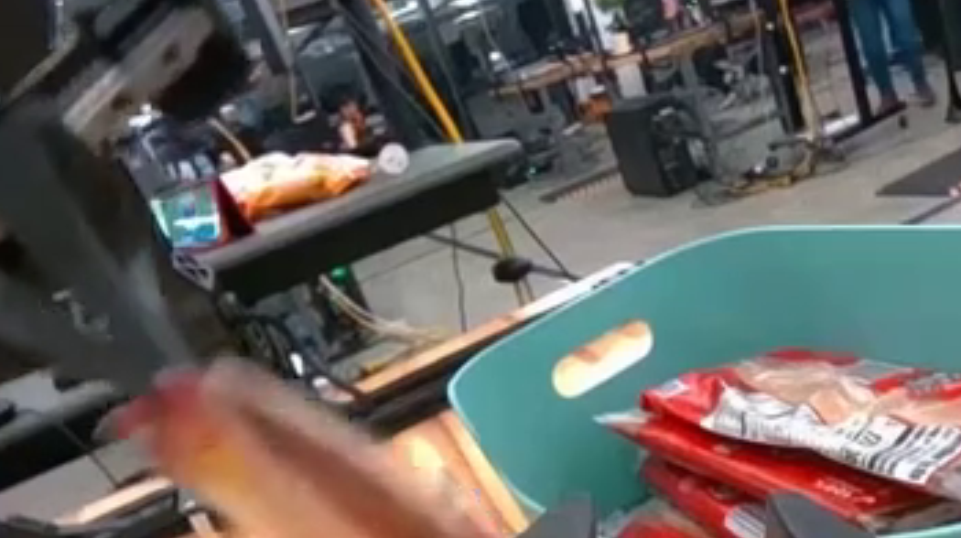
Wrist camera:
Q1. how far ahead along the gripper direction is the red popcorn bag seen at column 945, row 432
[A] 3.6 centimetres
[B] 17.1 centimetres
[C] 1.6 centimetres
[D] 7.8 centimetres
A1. B

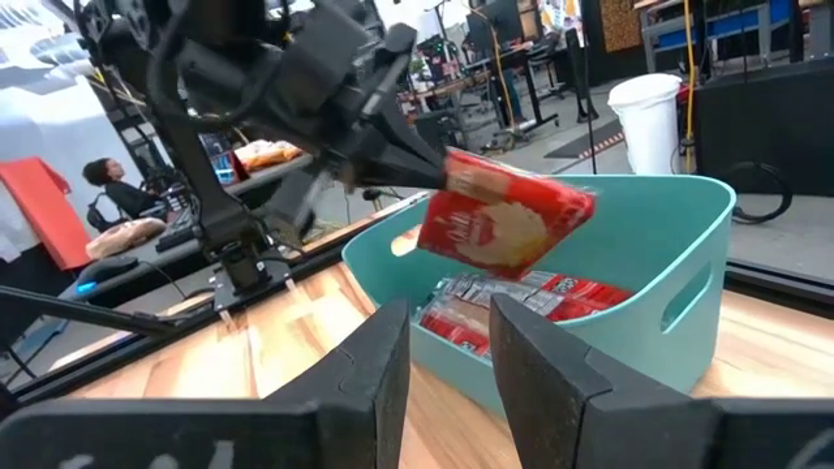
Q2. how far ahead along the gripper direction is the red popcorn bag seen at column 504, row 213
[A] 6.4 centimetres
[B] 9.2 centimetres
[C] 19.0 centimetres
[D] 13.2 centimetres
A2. C

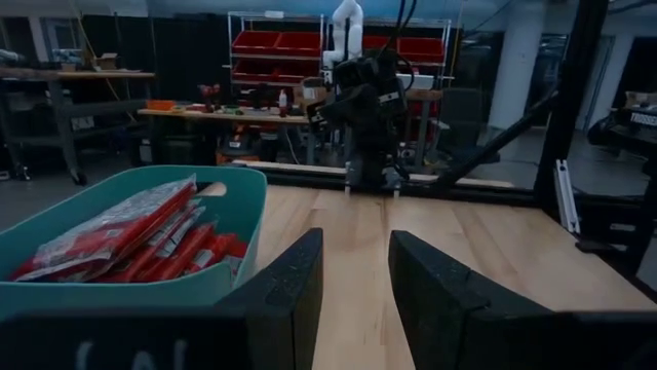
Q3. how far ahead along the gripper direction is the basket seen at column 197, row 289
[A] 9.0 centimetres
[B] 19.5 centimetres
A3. A

